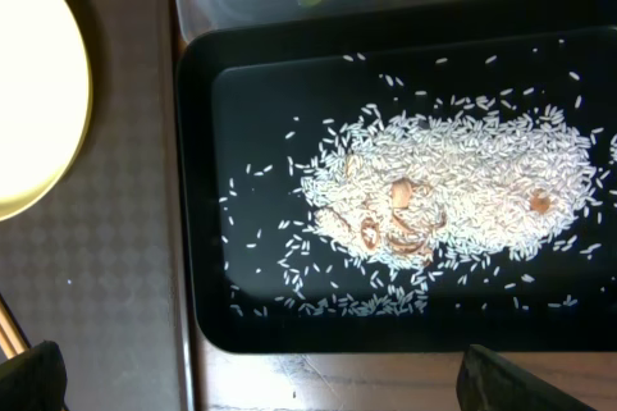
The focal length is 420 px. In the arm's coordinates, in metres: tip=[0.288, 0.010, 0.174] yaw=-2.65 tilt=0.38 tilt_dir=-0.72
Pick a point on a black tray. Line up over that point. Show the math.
Black tray: pixel (261, 74)
Spot straight below the gripper: (296, 260)
Offset right in the picture ~ -0.023 m
Offset up in the picture ~ 0.120 m
Picture right, in the arm's axes = (cos(yaw), sin(yaw)) = (cos(-2.65), sin(-2.65)) = (-0.882, -0.472)
Picture up, in the arm's axes = (-sin(yaw), cos(yaw)) = (0.472, -0.882)
Move = offset right * picture right + offset up * picture up = -0.023 * (-0.882, -0.472) + 0.120 * (0.472, -0.882) = (0.077, -0.095) m
Goal = tip + move = (0.288, 0.010) + (0.077, -0.095) = (0.365, -0.085) m
Length of the move = sqrt(0.077**2 + (-0.095)**2) = 0.122 m
Lined up before the move (within 0.02 m)? 0.122 >= 0.02, so no
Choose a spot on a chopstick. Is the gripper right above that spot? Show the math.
Chopstick: pixel (1, 325)
Spot straight below the gripper: (296, 260)
Offset right in the picture ~ -0.223 m
Offset up in the picture ~ -0.056 m
Picture right, in the arm's axes = (cos(yaw), sin(yaw)) = (cos(-2.65), sin(-2.65)) = (-0.882, -0.472)
Picture up, in the arm's axes = (-sin(yaw), cos(yaw)) = (0.472, -0.882)
Move = offset right * picture right + offset up * picture up = -0.223 * (-0.882, -0.472) + (-0.056) * (0.472, -0.882) = (0.170, 0.155) m
Goal = tip + move = (0.288, 0.010) + (0.170, 0.155) = (0.458, 0.165) m
Length of the move = sqrt(0.170**2 + 0.155**2) = 0.230 m
Lined up (within 0.02 m)? 0.230 >= 0.02, so no
